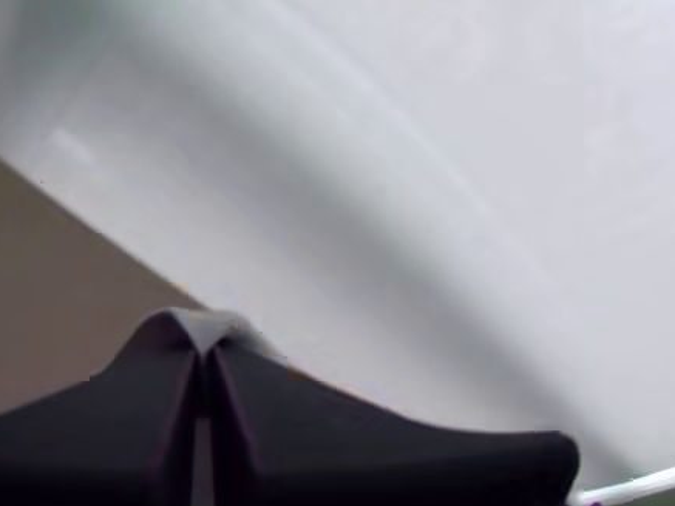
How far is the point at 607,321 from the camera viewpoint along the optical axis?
1.799ft

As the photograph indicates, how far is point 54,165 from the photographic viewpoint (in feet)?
1.48

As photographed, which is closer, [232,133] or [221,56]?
[221,56]

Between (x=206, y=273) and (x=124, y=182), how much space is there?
13.7cm

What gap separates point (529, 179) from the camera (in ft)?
1.36

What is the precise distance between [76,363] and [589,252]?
0.45 meters

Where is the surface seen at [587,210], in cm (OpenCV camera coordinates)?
(22.3, -3.2, 43.2)

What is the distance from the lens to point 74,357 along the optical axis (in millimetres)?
342

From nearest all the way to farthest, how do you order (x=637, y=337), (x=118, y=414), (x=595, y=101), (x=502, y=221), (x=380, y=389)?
(x=118, y=414) < (x=595, y=101) < (x=502, y=221) < (x=637, y=337) < (x=380, y=389)

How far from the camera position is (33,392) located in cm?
30.7

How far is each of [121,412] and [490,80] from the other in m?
0.35

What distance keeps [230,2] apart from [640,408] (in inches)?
31.22

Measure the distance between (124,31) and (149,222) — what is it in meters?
0.21

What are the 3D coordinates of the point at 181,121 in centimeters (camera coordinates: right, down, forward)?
(-12.3, -10.7, 40.6)

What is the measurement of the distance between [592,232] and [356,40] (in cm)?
27.6

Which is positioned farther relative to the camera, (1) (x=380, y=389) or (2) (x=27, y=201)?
(1) (x=380, y=389)

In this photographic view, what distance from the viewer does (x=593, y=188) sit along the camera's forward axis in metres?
0.41

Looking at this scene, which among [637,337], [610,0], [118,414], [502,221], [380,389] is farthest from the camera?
[380,389]

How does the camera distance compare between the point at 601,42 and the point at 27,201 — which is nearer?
the point at 601,42

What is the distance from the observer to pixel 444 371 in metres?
0.65

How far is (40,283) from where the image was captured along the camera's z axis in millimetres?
342

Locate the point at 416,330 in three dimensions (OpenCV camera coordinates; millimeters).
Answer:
(90, 86, 589)

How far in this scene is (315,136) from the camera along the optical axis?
40.9 centimetres
